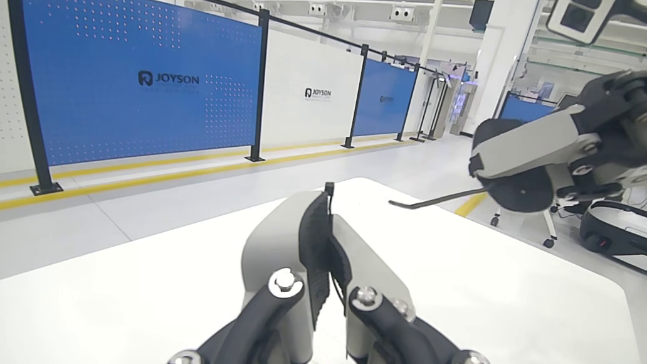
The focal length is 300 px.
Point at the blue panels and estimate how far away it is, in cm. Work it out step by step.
Pixel: (124, 73)
Edges: (31, 71), (260, 47)
Apparent size = sqrt((260 - 31)^2 + (71 - 47)^2) = 230 px
Actual size ≈ 138.6 cm
Depth = focal length * actual size / apparent size = 300 * 138.6 / 230 = 180.8 cm
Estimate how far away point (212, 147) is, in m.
2.30
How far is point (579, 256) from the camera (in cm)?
203.9
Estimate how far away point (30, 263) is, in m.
1.17
